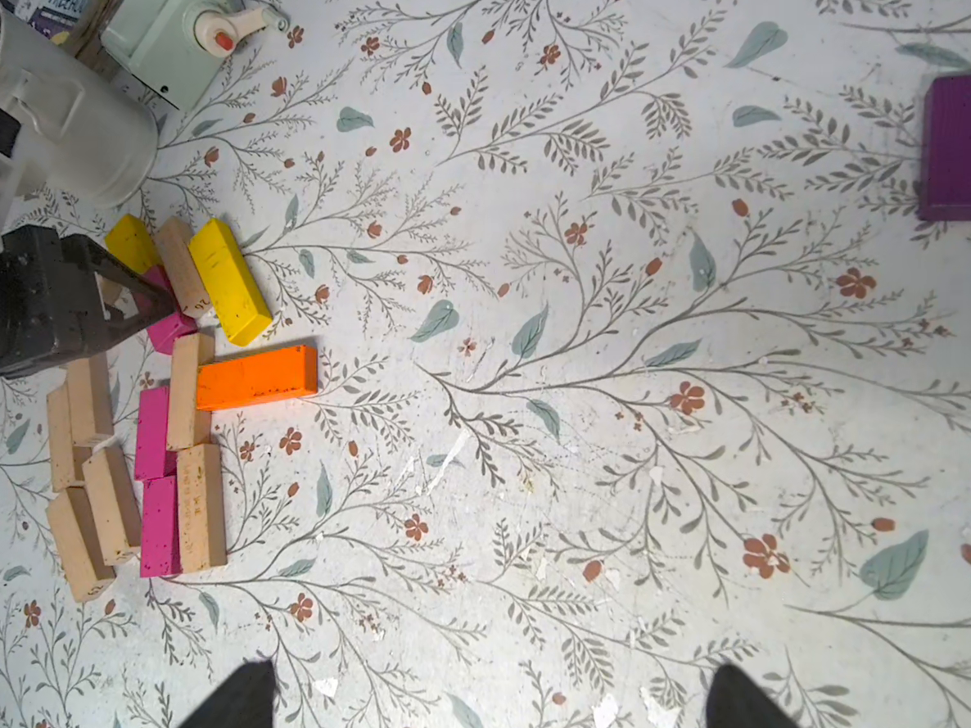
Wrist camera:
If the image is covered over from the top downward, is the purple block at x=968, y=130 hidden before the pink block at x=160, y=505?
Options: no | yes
yes
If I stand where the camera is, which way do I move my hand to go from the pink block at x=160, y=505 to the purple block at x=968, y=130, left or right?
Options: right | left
right
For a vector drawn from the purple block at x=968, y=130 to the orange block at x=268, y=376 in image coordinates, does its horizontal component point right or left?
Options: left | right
left
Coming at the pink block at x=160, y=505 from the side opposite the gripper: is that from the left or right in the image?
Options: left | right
left
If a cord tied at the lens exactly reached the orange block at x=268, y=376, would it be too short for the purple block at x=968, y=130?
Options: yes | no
no
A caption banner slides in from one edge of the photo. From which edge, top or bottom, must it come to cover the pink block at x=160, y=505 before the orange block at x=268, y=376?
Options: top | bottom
bottom
